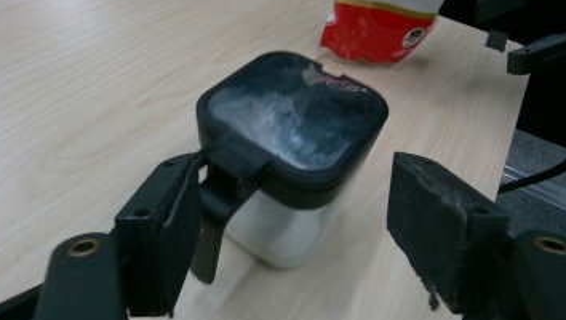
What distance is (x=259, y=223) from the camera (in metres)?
0.17

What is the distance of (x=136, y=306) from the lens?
0.07 m

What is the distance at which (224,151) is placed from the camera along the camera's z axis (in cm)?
13.8

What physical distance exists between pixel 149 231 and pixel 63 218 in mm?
170

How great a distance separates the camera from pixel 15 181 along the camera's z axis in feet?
0.70

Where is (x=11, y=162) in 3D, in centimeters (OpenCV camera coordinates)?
(-18.0, 0.2, 22.1)

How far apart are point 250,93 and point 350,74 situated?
19.8 centimetres

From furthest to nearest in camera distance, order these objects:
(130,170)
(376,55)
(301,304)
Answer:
1. (376,55)
2. (130,170)
3. (301,304)

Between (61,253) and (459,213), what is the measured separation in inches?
3.10

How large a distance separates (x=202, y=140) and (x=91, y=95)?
0.560 feet

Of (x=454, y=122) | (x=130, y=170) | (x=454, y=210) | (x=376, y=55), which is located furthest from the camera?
(x=376, y=55)

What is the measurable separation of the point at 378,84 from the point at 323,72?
16.8 cm

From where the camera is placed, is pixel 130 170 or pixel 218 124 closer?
pixel 218 124

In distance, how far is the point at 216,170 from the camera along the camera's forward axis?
137mm

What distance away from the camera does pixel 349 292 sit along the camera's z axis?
7.73 inches

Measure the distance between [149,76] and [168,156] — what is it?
0.312 feet

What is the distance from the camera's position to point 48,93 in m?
0.27

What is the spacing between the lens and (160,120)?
0.26 metres

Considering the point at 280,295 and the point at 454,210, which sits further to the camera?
the point at 280,295

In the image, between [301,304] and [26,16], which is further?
[26,16]

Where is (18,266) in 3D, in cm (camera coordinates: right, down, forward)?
(-14.2, 5.7, 18.0)

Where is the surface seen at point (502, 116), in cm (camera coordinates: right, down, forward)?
(20.0, -4.0, 32.3)

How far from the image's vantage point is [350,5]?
0.29 m
